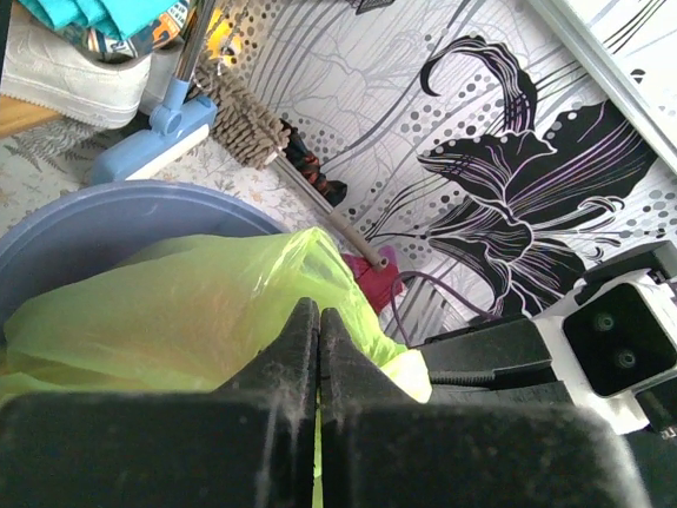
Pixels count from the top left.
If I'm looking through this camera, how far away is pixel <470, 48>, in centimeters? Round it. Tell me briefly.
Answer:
Pixel <470, 48> is at a depth of 68 centimeters.
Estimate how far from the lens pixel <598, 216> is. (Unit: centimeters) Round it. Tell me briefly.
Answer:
Pixel <598, 216> is at a depth of 72 centimeters.
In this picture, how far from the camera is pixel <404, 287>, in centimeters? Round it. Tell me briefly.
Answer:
Seen from the camera, pixel <404, 287> lies at a depth of 87 centimeters.
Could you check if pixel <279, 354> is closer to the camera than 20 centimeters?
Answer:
Yep
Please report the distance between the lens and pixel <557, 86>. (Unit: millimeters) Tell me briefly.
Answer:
Pixel <557, 86> has a depth from the camera of 657 millimeters.
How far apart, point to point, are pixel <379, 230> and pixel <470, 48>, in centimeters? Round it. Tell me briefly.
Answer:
Pixel <379, 230> and pixel <470, 48> are 37 centimeters apart.
